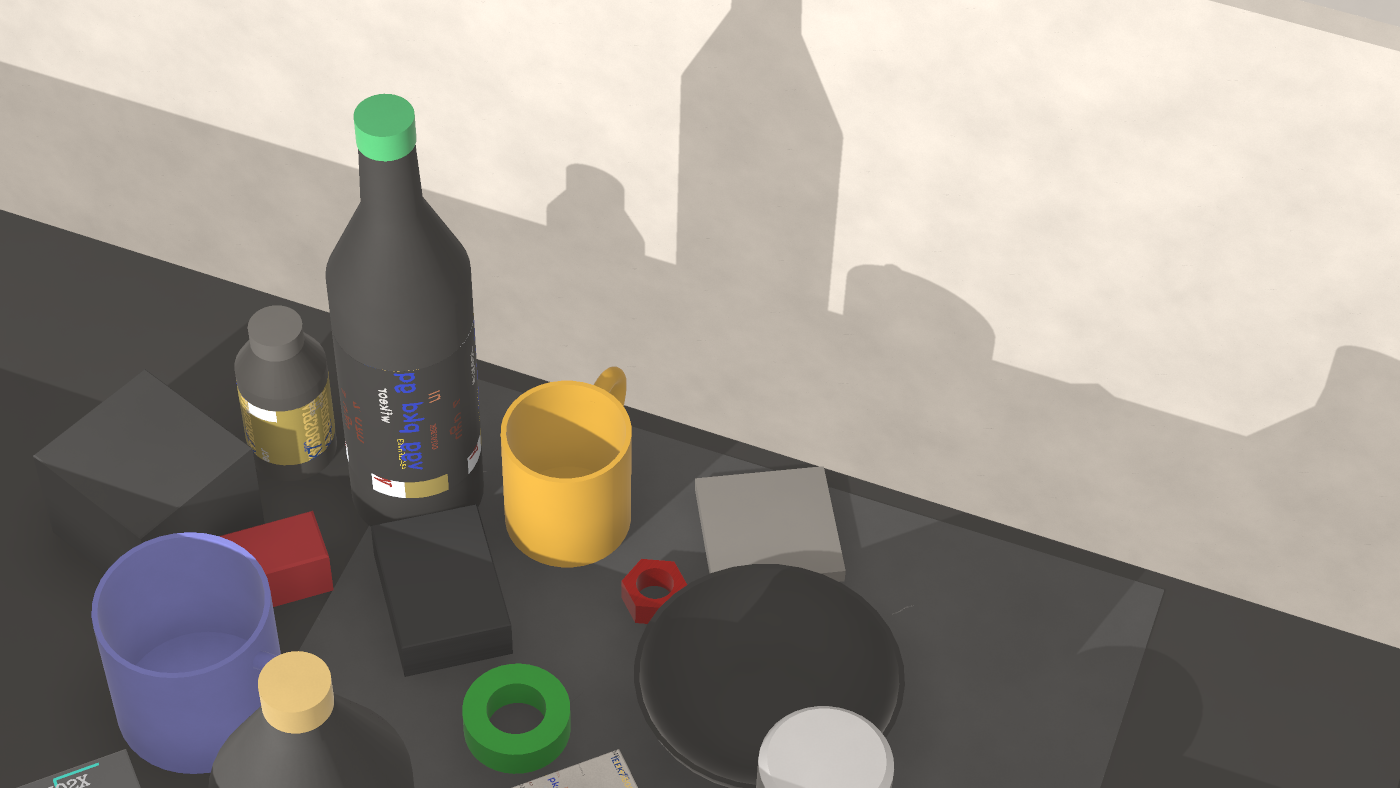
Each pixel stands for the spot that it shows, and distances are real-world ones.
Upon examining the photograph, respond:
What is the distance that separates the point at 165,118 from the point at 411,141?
2.313ft

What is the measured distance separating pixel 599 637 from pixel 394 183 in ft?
0.984

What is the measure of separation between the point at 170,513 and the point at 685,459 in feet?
0.995

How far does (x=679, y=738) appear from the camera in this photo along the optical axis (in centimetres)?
146.8

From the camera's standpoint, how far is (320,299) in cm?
210.8

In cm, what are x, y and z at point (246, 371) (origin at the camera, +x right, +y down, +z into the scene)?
(-25.2, -1.3, 153.3)

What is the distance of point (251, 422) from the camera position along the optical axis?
1557 millimetres

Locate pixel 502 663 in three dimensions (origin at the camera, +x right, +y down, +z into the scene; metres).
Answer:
(-0.108, 0.148, 1.511)

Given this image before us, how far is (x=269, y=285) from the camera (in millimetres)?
2119

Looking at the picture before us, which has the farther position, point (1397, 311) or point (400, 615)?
point (1397, 311)

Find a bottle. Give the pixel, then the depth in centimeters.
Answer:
[285, 396], 153.1 centimeters

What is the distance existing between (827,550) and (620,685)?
14.4 cm

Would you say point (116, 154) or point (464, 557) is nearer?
point (464, 557)

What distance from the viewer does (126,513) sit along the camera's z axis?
1.482m

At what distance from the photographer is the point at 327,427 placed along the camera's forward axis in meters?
1.575

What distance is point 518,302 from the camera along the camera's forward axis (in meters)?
2.021

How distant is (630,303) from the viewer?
77.71 inches

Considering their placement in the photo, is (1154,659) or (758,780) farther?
(1154,659)
